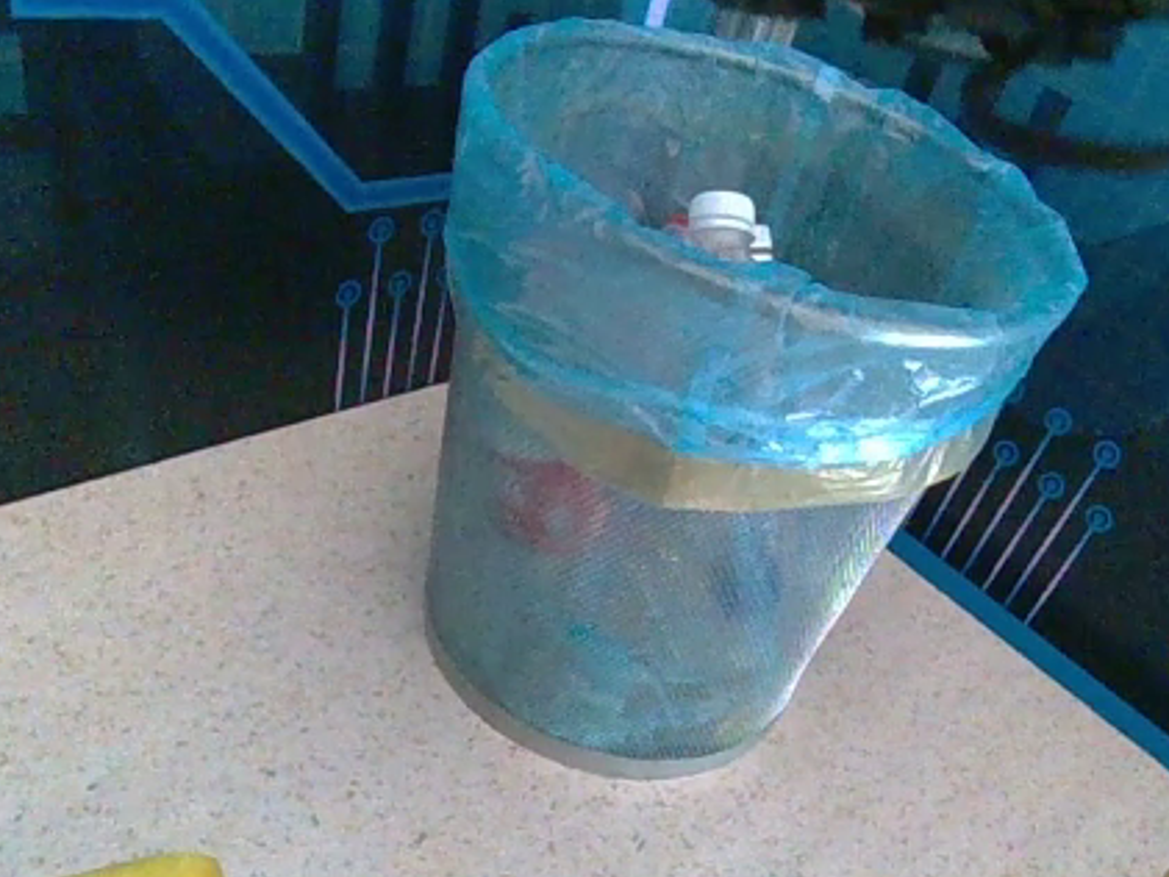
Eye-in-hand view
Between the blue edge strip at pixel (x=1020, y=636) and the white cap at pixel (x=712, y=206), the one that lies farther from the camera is the blue edge strip.
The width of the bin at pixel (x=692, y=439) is 21.9 cm.
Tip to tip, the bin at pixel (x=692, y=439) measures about 36.5 cm.
